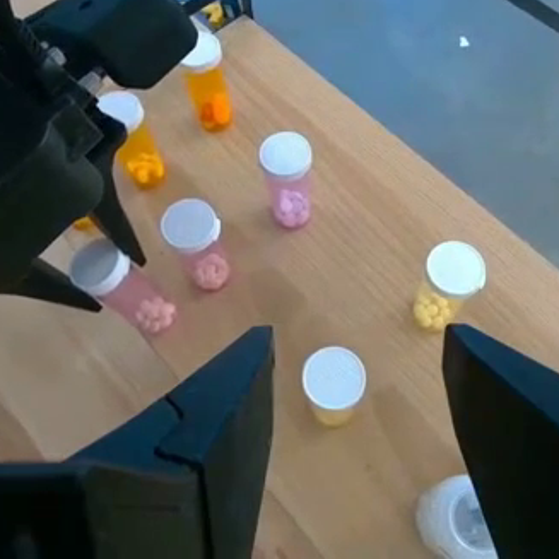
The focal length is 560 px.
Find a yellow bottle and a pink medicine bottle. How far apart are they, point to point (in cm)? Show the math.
Yellow bottle: pixel (139, 158), depth ≈ 32.7 cm
Pink medicine bottle: pixel (188, 223), depth ≈ 26.2 cm
Offset across the image ≈ 6.1 cm
Depth offset = 32.7 − 26.2 = 6.5 cm
Total distance = √(offset across the image² + depth offset²) = √(6.1² + 6.5²) = 8.9 cm
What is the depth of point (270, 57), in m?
0.39
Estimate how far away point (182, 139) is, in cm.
36.0
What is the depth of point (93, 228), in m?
0.33
